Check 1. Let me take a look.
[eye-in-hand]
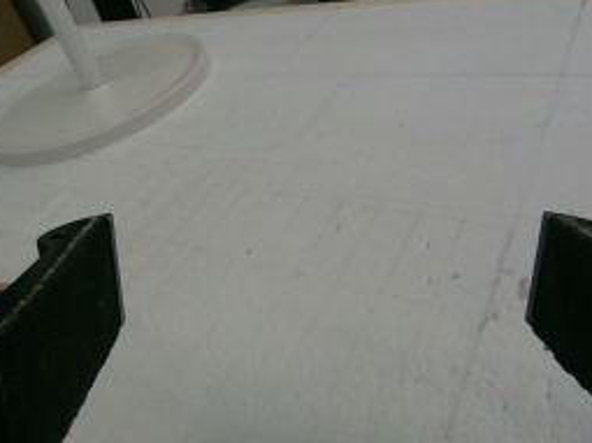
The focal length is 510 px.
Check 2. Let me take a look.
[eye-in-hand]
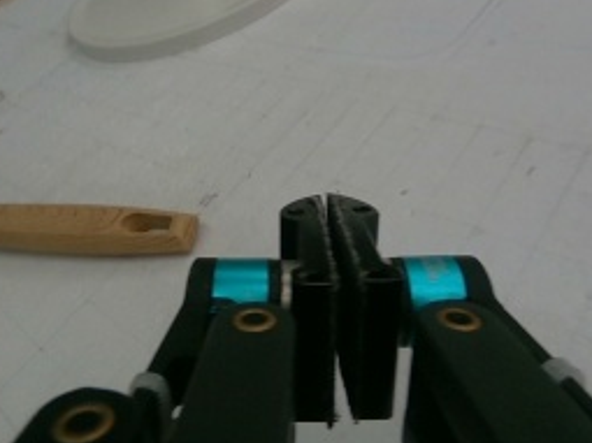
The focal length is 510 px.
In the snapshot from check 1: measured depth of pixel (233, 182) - 29 cm
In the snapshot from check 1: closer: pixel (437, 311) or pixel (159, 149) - pixel (437, 311)
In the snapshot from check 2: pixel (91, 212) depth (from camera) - 21 cm
